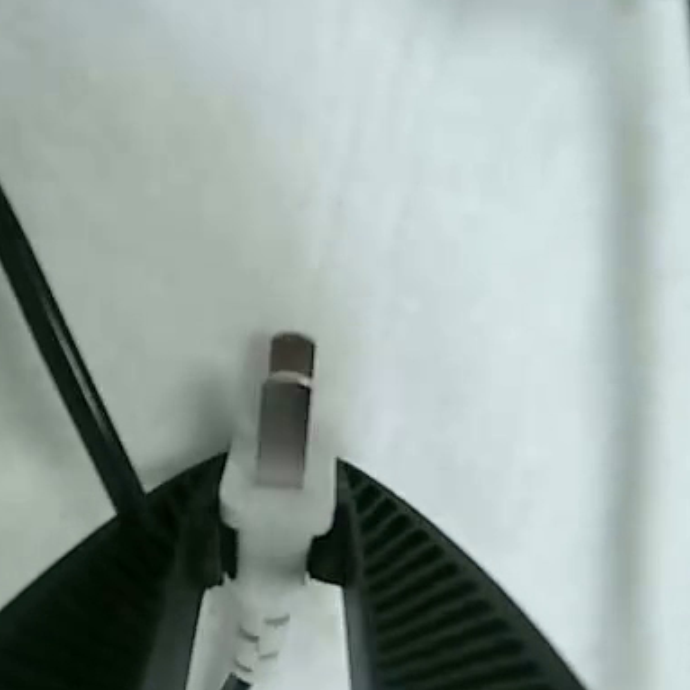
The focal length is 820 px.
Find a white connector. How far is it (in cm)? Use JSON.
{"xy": [280, 478], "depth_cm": 11.5}
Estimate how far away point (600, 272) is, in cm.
11.9
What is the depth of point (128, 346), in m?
0.123
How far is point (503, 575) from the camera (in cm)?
13.8
